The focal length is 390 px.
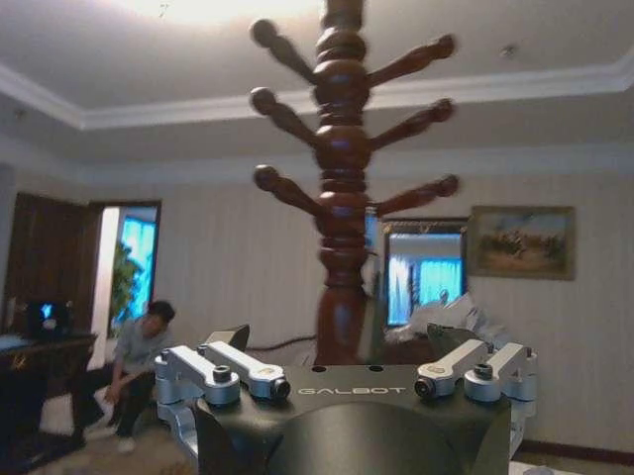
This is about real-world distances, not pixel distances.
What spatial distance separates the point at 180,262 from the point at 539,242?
11.135ft

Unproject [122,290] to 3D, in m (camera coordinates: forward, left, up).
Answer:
(4.201, 2.110, -0.520)

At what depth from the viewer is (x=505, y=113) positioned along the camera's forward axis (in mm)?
2711

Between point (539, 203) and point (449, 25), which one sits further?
point (539, 203)

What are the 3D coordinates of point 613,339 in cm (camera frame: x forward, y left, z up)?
(304.9, -234.3, -77.2)

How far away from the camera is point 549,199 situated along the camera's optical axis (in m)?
3.28

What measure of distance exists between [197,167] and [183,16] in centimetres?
223.8

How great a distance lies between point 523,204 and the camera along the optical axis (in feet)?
10.91

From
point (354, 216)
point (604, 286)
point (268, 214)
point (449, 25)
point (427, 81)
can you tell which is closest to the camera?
point (354, 216)

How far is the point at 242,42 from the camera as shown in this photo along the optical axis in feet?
7.25

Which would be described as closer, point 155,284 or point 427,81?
point 427,81

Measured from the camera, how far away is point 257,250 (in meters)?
3.86

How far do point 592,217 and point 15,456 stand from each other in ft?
15.05

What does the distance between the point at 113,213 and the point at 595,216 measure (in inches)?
185.99

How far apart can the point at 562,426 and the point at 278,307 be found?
2.55m

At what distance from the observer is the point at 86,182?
14.687 feet

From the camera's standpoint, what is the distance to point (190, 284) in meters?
4.00

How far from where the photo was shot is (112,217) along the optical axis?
4340 millimetres

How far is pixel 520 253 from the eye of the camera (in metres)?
3.29

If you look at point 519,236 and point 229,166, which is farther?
point 229,166

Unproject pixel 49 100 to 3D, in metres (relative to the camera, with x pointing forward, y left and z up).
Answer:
(2.941, 2.040, 1.081)

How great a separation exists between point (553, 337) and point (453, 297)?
841mm

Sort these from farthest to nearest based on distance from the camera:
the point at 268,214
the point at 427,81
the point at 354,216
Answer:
the point at 268,214
the point at 427,81
the point at 354,216
